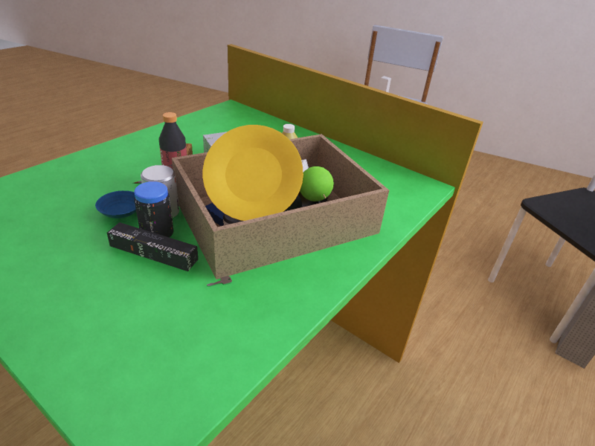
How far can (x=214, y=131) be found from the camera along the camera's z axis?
1409 mm

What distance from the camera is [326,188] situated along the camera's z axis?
3.079 ft

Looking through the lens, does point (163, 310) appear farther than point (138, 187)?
No

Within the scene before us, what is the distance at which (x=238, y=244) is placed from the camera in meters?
0.841

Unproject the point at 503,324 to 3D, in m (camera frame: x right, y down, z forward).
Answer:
(0.899, 0.442, 1.898)

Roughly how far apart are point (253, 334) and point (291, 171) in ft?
1.173

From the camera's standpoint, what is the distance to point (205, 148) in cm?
121.8

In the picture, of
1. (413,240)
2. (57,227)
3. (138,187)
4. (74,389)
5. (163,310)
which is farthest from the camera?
(413,240)

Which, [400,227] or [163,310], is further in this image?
[400,227]

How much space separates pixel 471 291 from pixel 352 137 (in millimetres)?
1112

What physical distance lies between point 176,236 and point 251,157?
242 millimetres

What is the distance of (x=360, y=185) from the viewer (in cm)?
103.6

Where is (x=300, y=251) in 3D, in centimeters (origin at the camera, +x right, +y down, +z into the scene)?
(0.6, 6.1, 93.4)

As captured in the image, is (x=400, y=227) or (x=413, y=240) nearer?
(x=400, y=227)

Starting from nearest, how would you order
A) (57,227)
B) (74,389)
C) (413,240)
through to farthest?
(74,389) → (57,227) → (413,240)

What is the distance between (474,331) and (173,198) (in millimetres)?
1443

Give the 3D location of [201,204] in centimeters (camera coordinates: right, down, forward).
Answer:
(-18.9, -3.6, 86.1)

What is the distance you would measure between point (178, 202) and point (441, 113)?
2.362 ft

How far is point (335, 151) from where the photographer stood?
1.104 meters

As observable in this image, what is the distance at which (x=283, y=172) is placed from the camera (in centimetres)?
94.0

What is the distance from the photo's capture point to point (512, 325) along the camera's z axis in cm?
189.4

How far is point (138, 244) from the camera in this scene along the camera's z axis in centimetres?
88.4

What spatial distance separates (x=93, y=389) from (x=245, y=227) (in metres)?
0.363
